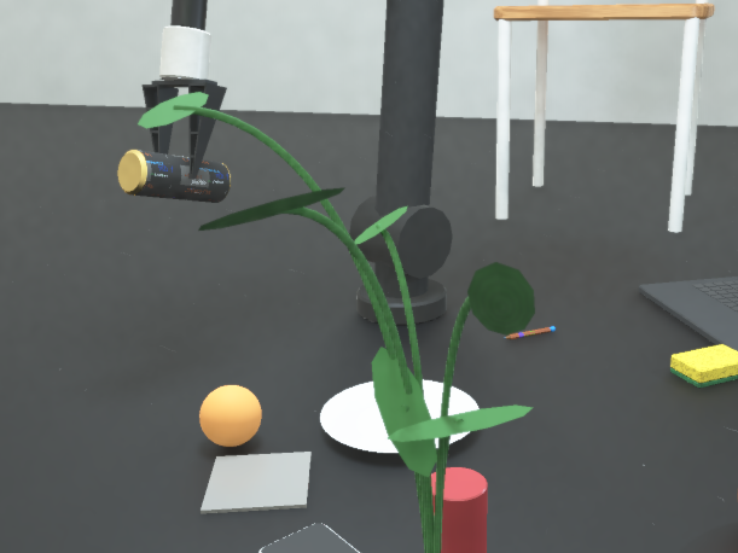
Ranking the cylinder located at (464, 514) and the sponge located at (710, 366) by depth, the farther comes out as the sponge.
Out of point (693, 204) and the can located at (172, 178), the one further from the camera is point (693, 204).
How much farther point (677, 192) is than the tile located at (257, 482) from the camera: 84.3 centimeters.
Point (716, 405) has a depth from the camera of 97.1 centimeters.
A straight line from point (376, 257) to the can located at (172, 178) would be 37.2 centimeters long.
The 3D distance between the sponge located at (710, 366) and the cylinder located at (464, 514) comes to 50.3 centimeters.
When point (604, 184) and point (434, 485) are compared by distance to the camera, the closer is point (434, 485).
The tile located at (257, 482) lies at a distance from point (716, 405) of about 54.5 centimeters.
